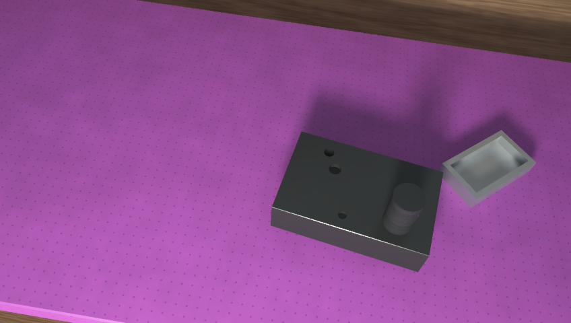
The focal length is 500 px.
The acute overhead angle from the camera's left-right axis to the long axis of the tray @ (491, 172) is 32°.
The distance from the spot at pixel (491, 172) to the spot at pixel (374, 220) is 20 cm.
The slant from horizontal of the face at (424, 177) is 0°.
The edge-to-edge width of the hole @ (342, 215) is 1 cm.
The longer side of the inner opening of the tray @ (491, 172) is 9 cm.
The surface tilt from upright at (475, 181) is 90°.
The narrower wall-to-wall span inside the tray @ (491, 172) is 5 cm.
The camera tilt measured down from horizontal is 55°.
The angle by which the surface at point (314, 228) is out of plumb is 0°.
